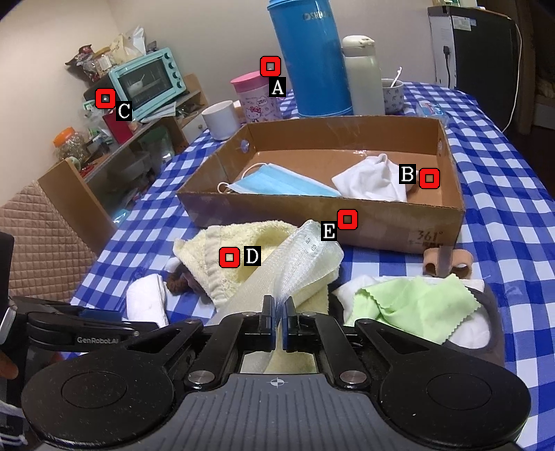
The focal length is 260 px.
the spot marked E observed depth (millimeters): 241
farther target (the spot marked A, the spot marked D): spot marked A
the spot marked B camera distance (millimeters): 309
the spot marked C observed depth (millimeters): 802
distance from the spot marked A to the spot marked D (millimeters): 1202
